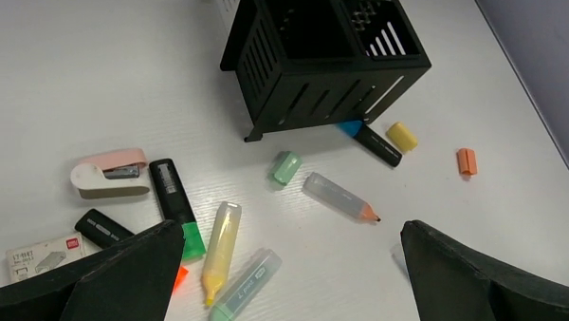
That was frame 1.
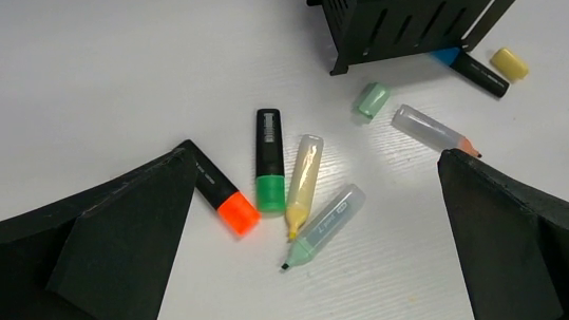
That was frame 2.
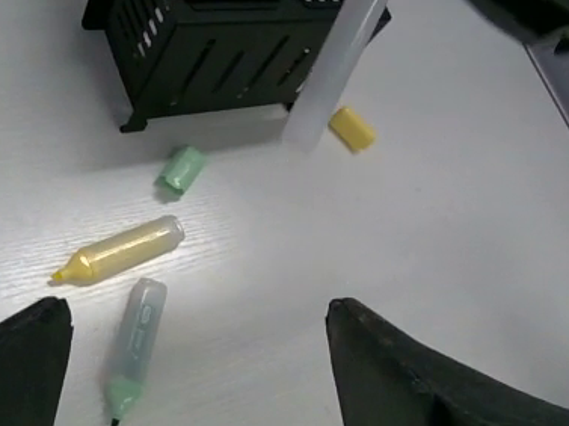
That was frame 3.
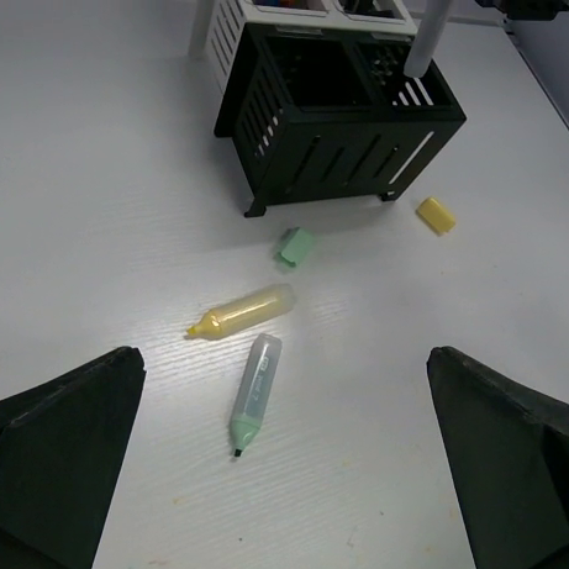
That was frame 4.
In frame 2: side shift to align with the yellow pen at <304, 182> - Left: 2.0 centimeters
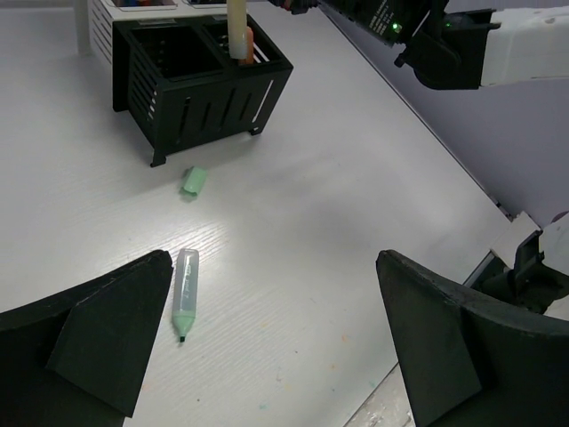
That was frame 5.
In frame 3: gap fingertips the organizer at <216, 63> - 29.9 centimeters
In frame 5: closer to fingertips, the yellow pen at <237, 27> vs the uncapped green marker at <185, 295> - The uncapped green marker
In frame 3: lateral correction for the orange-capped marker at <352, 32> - Right: 5.7 centimeters
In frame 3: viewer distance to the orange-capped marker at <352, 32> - 22.8 centimeters
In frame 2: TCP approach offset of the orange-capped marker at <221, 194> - 9.5 centimeters
